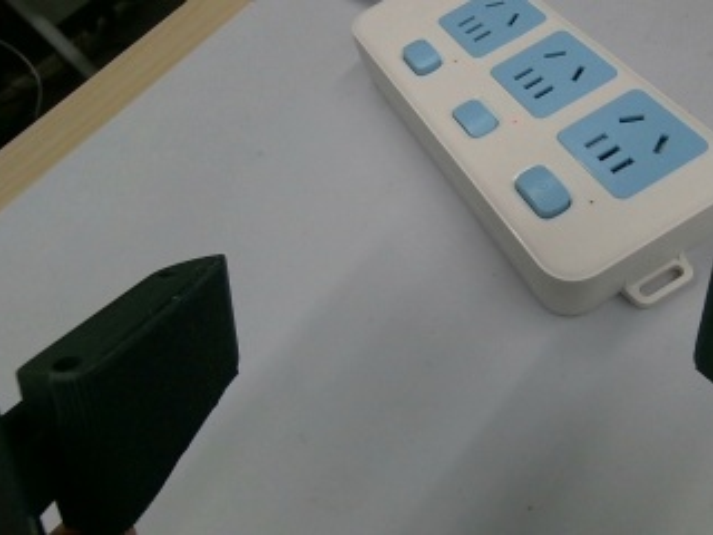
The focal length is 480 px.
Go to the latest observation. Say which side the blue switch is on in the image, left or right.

right

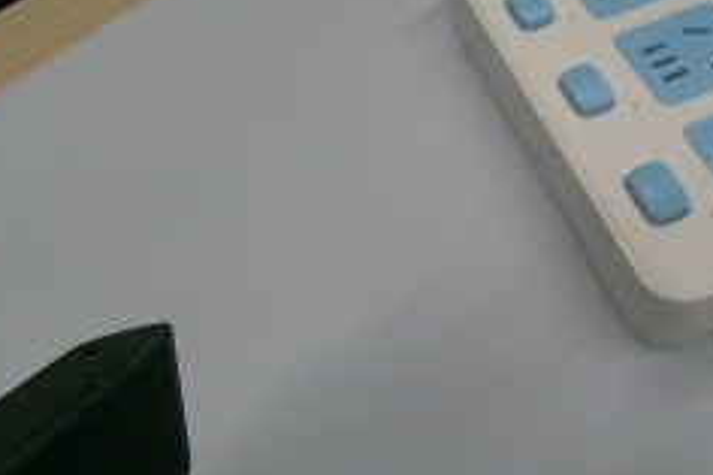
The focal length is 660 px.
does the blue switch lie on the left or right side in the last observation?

right

